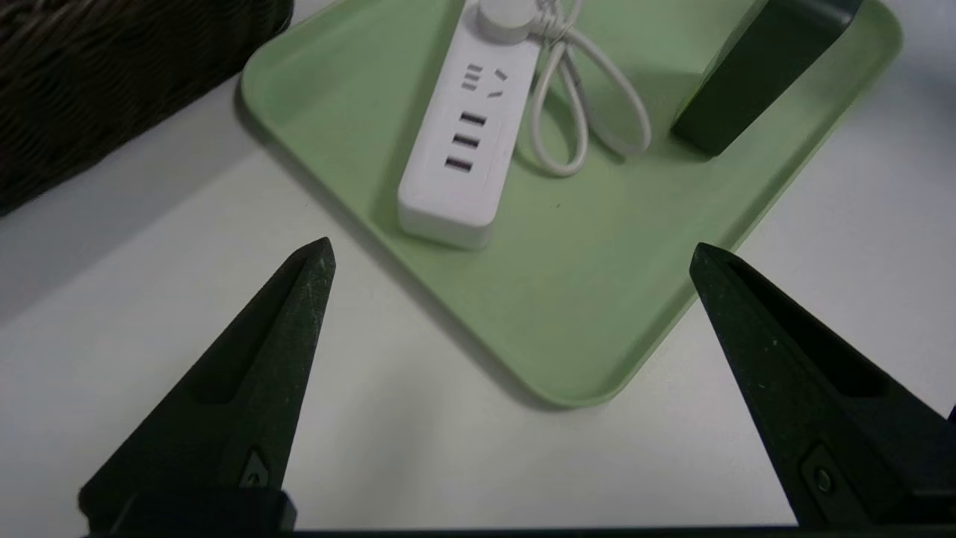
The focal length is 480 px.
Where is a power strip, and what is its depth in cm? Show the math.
Location: (459, 159)
Edges: (426, 112), (516, 136)
Size in pixels = √((516 - 426)² + (136 - 112)²) = 93 px
True size ≈ 4.8 cm
Depth = focal length × true size / size in pixels = 480 × 4.8 / 93 = 24.8 cm
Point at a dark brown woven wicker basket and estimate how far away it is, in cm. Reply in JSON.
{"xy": [107, 60], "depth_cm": 20.3}
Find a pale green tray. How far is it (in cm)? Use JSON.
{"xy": [572, 294], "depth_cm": 25.4}
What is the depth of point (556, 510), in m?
0.218
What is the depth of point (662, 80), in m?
0.309
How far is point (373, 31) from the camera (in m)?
0.296
